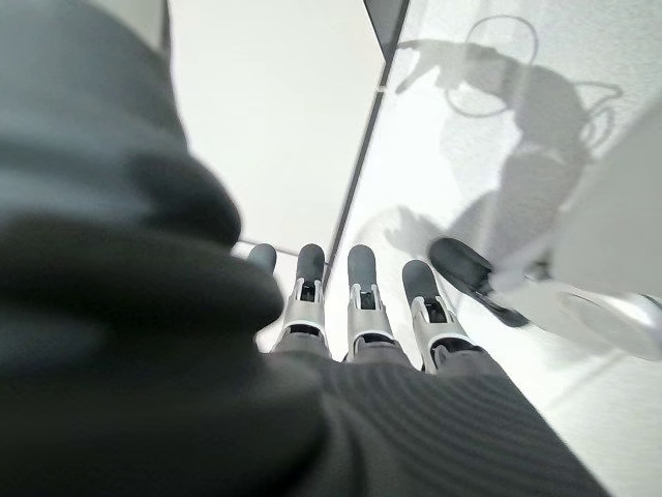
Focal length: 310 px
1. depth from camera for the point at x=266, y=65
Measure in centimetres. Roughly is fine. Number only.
30
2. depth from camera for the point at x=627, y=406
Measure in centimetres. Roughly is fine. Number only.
38
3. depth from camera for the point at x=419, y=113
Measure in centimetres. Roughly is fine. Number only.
51
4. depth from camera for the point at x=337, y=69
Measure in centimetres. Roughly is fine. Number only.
41
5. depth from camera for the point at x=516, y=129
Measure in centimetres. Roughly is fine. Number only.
46
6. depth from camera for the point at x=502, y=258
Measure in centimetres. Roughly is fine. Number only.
45
